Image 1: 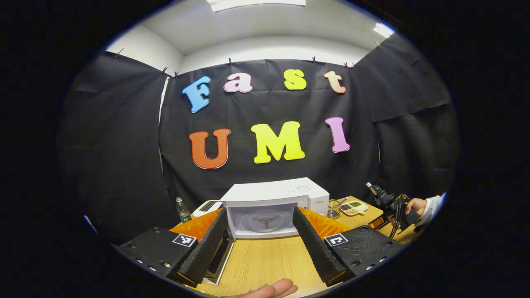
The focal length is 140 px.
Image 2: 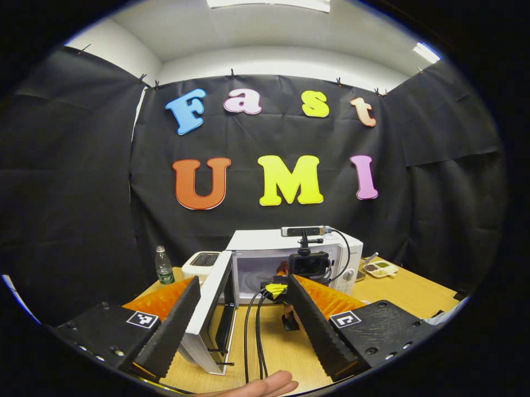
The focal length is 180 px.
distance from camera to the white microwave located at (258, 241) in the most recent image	526 millimeters
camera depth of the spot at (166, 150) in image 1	757 millimeters
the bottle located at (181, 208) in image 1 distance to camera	468 millimeters
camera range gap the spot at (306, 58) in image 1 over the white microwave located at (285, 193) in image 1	472 millimeters
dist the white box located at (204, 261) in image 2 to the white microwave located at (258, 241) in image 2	196 millimeters
